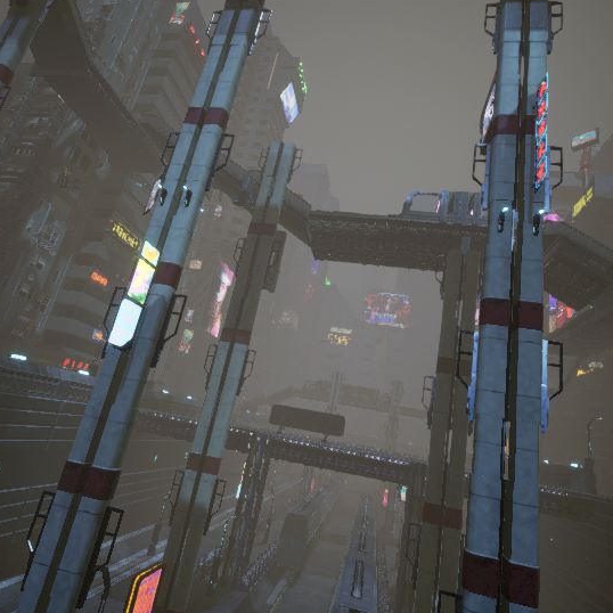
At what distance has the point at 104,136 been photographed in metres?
40.0

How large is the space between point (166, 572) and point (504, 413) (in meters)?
22.6

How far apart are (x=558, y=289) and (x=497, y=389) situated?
2010 centimetres

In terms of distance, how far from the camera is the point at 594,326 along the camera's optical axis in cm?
3114

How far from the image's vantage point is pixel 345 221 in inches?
1200

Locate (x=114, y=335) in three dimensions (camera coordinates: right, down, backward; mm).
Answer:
(-7590, 1210, -14764)

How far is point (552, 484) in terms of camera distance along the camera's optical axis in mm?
34034

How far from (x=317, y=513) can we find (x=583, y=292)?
118 ft

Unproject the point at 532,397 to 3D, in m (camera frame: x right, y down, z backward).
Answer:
(8.06, 3.25, -12.46)

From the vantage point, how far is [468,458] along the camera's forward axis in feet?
208

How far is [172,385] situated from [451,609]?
5477 cm

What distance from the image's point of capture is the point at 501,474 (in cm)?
1220

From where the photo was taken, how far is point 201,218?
6714cm

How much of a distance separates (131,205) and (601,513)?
55.0 m

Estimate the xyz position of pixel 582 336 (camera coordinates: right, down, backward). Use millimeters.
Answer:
(26609, 2977, -33842)

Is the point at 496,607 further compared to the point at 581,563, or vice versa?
the point at 581,563

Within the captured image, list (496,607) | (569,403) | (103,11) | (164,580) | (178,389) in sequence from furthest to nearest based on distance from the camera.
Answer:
(178,389), (569,403), (103,11), (164,580), (496,607)

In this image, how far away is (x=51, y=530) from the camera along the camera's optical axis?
13804 mm

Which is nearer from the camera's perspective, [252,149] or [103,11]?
[103,11]

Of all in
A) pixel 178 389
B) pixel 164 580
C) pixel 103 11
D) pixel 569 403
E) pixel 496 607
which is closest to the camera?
pixel 496 607

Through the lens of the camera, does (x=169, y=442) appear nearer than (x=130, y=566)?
No

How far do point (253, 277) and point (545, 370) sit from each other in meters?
20.7

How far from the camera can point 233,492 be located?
6252 centimetres
